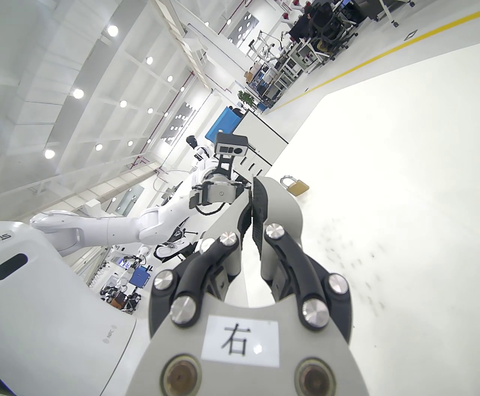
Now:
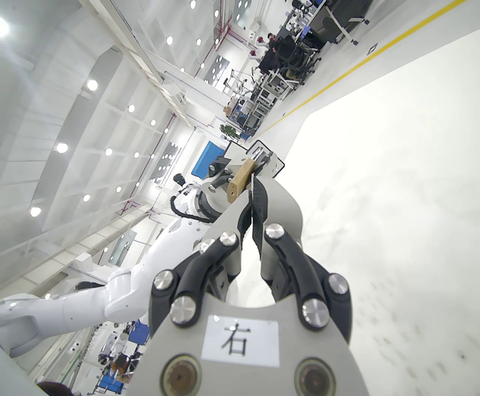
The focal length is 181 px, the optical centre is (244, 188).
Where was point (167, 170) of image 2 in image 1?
[178, 131]
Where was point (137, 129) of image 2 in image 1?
[154, 83]
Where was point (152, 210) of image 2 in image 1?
[160, 168]
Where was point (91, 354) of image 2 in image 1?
[94, 287]
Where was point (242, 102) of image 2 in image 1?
[265, 69]
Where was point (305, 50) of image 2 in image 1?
[342, 22]
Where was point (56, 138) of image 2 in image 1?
[72, 83]
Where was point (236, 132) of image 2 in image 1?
[254, 101]
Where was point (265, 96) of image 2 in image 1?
[291, 67]
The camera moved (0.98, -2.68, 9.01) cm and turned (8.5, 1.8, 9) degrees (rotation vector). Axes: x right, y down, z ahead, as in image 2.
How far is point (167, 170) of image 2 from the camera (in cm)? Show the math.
Match in image 1: (178, 131)
Lens distortion: small
Without the rotation = (178, 131) rotated by (-8.5, -1.8, -9) degrees = (168, 170)
Shift in x = 168 - 167 = 1 px, too small to triangulate
Depth: about 580.7 cm
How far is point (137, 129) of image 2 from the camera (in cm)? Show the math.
Match in image 1: (154, 83)
Lens distortion: too large to triangulate
Depth: about 489.3 cm
